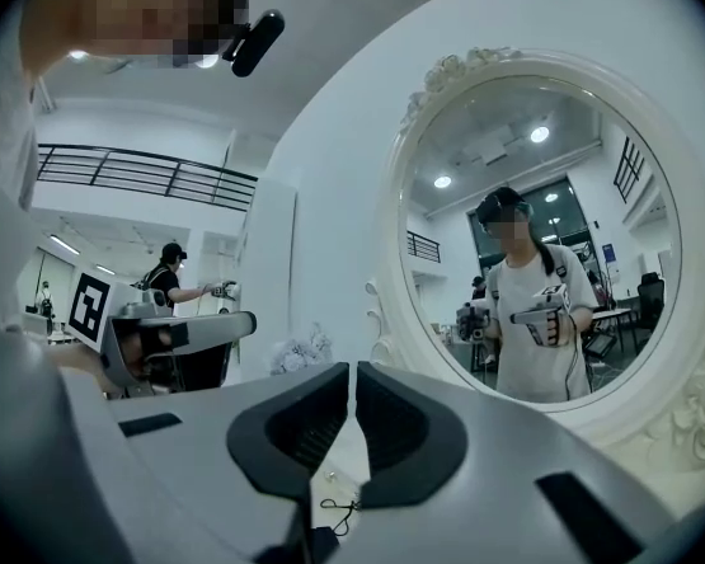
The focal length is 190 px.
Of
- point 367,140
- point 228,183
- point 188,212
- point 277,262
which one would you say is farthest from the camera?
point 228,183

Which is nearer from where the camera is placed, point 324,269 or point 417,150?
point 417,150

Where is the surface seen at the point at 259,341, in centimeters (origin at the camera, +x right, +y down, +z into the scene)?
(-44.7, 28.8, 86.9)

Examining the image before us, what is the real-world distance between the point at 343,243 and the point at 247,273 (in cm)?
58.2

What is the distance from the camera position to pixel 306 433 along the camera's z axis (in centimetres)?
6.8

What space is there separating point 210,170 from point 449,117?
406.7 centimetres

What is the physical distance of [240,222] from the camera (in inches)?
108.72

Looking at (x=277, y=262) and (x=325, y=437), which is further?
(x=277, y=262)

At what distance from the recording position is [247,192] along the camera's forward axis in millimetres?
3053

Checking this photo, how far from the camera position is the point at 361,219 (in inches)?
19.86

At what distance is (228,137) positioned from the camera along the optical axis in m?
3.164

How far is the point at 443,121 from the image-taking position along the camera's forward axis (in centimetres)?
31.5

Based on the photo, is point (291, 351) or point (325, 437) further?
point (291, 351)

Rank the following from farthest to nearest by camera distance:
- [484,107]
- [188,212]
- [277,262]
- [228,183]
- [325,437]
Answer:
[228,183] > [188,212] > [277,262] > [484,107] > [325,437]

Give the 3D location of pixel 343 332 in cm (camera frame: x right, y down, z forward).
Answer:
(-2.5, 14.0, 53.0)

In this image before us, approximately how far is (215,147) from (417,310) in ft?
16.077

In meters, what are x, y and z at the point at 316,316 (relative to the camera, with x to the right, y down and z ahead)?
(-0.130, 0.128, 0.694)

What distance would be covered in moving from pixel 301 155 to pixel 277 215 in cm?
51.2

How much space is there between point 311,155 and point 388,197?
0.842 metres

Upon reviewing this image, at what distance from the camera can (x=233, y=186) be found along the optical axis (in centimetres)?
294.3

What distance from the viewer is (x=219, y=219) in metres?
2.565

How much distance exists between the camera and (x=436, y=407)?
59mm

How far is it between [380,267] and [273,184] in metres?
0.984
